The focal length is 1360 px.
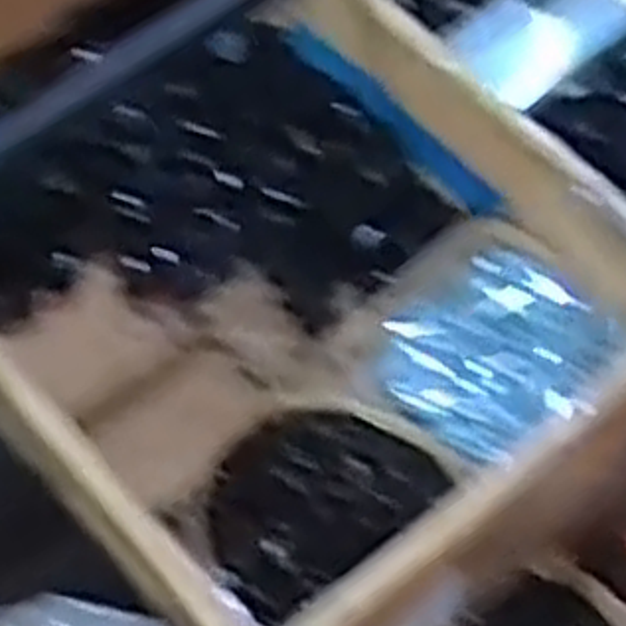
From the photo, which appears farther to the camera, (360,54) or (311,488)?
(360,54)

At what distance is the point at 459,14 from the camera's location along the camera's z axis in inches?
41.41

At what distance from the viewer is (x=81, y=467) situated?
708mm

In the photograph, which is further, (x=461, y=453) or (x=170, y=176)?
(x=170, y=176)

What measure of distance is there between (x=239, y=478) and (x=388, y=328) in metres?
0.140

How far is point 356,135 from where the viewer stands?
978 mm

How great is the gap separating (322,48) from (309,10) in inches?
1.10

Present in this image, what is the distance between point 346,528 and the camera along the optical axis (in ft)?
2.674

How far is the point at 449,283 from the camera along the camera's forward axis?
0.898 meters

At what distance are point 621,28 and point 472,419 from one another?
361 mm

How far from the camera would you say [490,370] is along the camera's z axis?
0.863m

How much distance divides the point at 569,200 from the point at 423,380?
0.146 meters

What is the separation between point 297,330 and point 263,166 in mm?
131

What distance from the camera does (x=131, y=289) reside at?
0.969 metres

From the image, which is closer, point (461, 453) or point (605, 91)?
point (461, 453)

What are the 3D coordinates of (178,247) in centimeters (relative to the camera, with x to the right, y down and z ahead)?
(-9.5, -4.6, 97.0)

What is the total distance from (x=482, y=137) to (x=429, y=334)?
13.2 cm

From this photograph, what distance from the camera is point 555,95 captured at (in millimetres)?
1004

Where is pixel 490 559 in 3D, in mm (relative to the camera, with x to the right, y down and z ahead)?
(110, 153, 837)

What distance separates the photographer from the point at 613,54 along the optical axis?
3.245ft

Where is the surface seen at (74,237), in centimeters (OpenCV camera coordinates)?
(-16.9, -5.3, 96.8)
